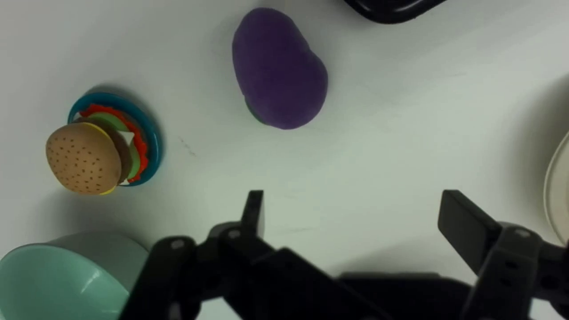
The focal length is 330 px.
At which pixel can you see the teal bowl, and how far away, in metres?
(62, 285), 0.376 metres

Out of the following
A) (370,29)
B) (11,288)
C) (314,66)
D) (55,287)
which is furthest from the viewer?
(55,287)

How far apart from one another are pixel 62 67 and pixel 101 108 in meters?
0.07

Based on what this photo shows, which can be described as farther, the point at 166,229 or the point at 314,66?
the point at 166,229

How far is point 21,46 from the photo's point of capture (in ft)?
1.05

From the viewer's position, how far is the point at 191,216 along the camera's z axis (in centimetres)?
35.1

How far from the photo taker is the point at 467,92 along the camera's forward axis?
0.26 metres

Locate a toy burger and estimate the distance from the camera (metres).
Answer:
(85,157), 0.268 metres

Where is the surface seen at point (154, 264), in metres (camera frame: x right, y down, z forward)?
(-0.040, 0.031, 0.099)

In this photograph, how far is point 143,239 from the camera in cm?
37.7

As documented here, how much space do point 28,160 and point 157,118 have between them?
0.577 ft

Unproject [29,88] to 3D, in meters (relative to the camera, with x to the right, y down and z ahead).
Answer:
(-0.263, -0.075, 0.335)

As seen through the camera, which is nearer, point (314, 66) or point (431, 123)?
point (314, 66)

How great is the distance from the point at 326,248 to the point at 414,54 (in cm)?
19.8

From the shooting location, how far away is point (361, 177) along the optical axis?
29.9 centimetres

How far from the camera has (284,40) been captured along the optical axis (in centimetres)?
22.2

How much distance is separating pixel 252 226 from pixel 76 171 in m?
0.22

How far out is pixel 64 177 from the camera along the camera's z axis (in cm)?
27.8

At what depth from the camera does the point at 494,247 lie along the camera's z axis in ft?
0.33
